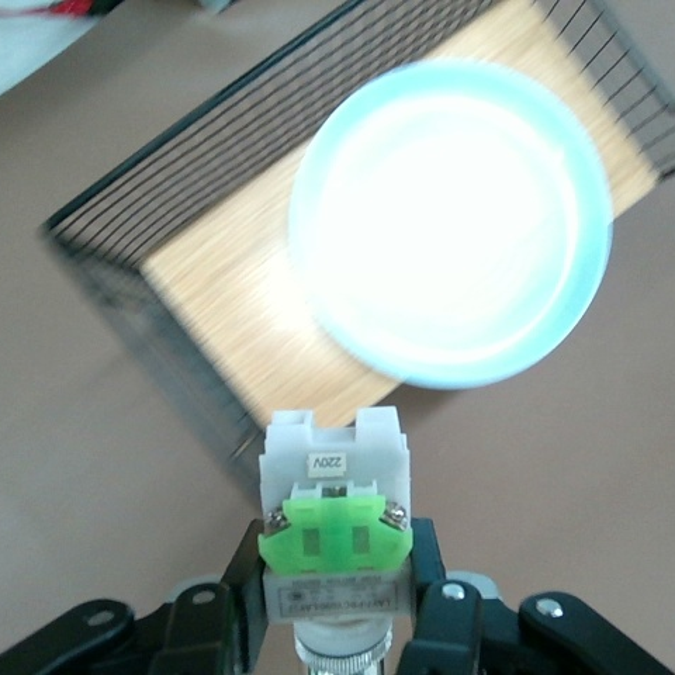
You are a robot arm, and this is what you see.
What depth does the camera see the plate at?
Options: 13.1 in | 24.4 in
13.1 in

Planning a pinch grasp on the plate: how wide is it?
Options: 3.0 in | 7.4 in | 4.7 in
7.4 in

